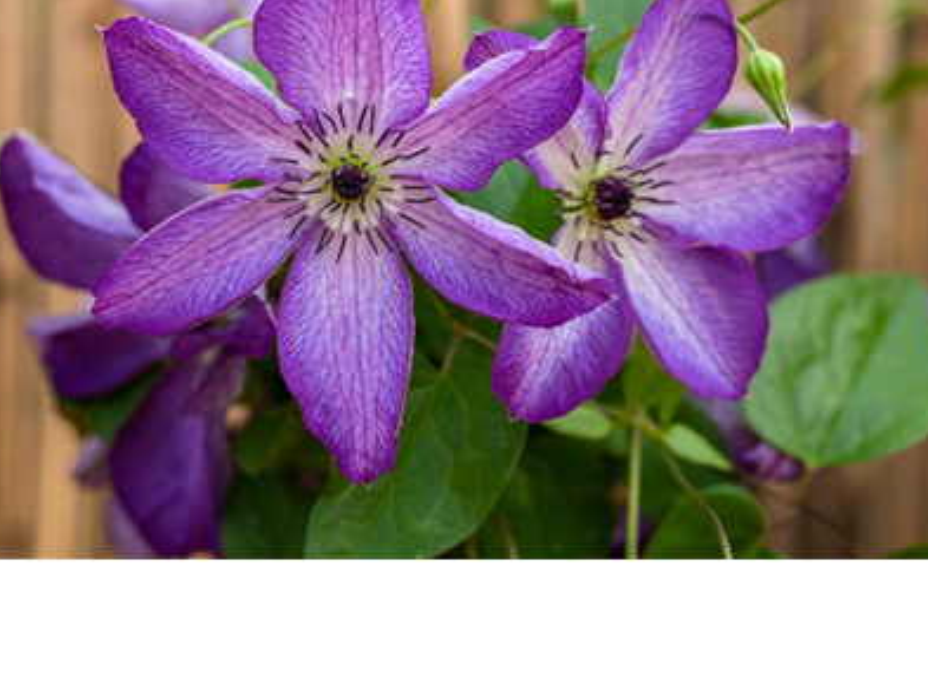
Input: Please work out how wide the veined petal seen at (348, 348) is. In cm, please. Tell me briefly.
Output: Roughly 2.3 centimeters.
Input: What's the length of the vector from the veined petal seen at (348, 348) to the clematis flower seen at (341, 182)? In cm, please. Tell me briefly.
Output: roughly 3.0 centimeters
Input: How long is the veined petal seen at (348, 348)? In cm, please. Answer in a sentence.
Output: I'd guess 4.3 centimeters.
